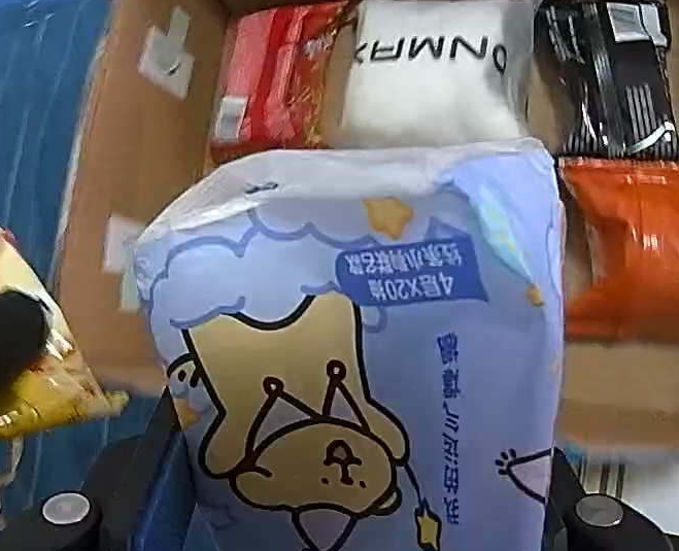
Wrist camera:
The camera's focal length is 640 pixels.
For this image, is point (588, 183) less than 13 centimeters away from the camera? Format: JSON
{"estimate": false}

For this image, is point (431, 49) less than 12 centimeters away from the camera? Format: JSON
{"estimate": false}

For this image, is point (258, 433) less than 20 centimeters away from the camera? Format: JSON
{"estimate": true}

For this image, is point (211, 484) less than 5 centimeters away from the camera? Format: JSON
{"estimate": false}

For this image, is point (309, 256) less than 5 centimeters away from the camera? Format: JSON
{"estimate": false}

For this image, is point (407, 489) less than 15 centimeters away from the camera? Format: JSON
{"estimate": true}

